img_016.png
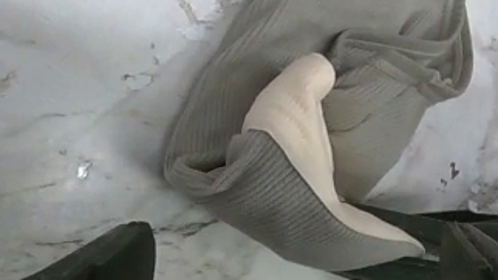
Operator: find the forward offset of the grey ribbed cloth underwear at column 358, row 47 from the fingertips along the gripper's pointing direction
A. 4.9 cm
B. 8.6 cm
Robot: B. 8.6 cm
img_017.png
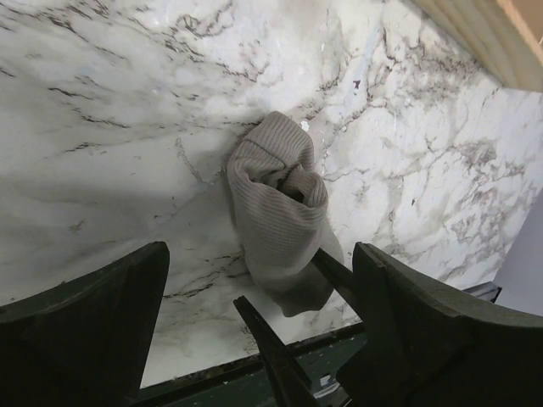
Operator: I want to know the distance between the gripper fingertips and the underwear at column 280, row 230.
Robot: 1.3 cm
